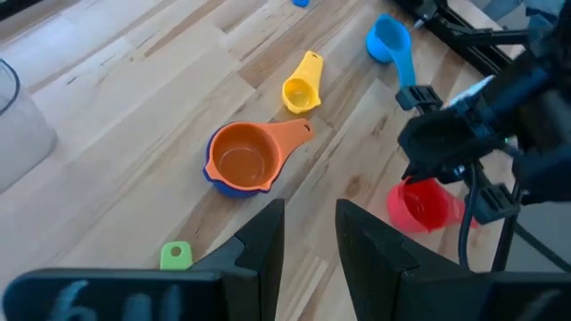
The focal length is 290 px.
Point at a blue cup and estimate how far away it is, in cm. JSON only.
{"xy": [387, 41], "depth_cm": 49.0}
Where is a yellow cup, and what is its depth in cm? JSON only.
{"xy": [300, 90], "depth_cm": 42.8}
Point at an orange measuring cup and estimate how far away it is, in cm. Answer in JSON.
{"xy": [251, 148], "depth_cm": 37.1}
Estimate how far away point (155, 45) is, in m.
0.394
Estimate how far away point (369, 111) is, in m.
0.473
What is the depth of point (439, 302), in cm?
4.8
